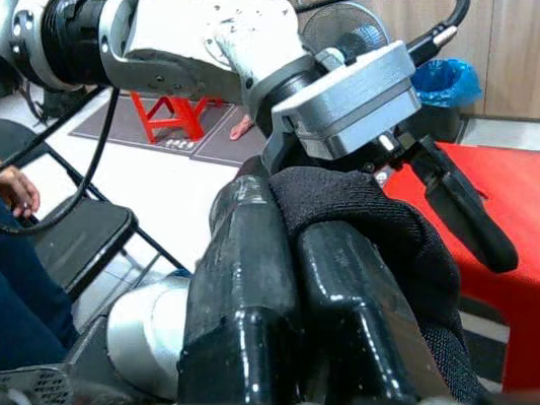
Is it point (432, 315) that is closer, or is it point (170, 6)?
point (432, 315)

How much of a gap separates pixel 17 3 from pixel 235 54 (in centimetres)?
14.6

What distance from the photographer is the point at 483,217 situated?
18.3cm

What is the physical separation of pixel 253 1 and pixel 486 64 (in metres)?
1.260

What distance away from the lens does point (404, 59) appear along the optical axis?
0.129 meters

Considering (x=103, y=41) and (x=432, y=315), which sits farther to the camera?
(x=103, y=41)

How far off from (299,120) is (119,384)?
25.9 cm

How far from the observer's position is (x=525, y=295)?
501mm

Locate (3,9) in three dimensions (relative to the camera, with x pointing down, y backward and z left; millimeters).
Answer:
(-117, -239, 162)

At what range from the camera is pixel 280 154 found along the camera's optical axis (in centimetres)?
19.4

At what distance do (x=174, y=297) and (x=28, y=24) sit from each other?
8.40 inches

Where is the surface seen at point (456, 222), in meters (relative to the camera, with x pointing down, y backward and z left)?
(0.009, -0.190, -0.085)

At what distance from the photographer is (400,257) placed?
3.41 inches

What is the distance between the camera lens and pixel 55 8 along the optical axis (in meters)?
0.238

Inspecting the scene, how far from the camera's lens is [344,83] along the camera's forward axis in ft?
0.417

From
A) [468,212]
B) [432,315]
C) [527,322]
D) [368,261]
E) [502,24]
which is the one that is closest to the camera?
[368,261]

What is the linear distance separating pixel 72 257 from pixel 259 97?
3.139 ft

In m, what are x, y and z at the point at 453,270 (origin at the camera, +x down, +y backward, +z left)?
(0.016, -0.096, -0.042)

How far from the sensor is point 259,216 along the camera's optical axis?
7.1cm

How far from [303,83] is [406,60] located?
0.260 ft

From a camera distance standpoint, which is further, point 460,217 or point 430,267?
point 460,217

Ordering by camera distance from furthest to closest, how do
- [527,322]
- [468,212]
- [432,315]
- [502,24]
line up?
1. [502,24]
2. [527,322]
3. [468,212]
4. [432,315]

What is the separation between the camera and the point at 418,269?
0.090m
